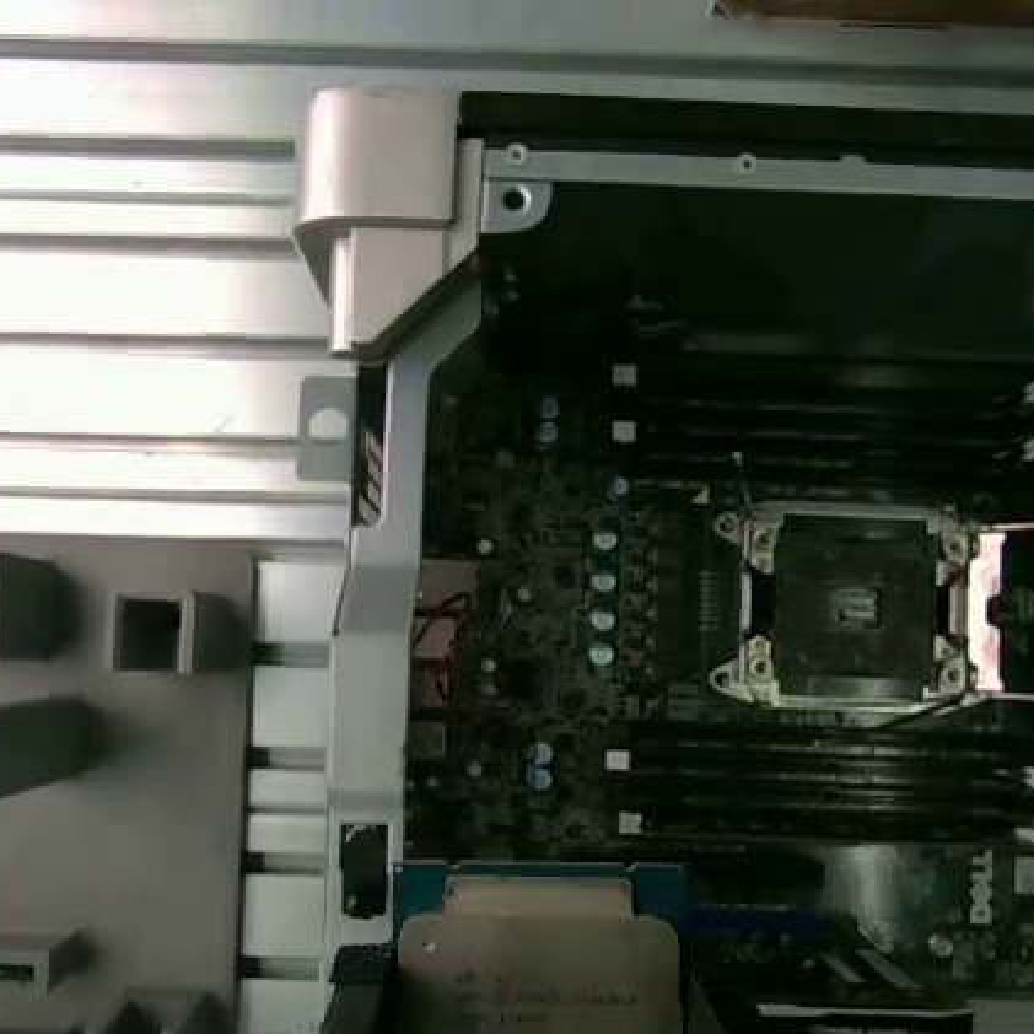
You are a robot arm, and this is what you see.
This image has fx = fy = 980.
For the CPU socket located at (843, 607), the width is 0.080m.
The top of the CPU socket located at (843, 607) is 0.027m above the table.
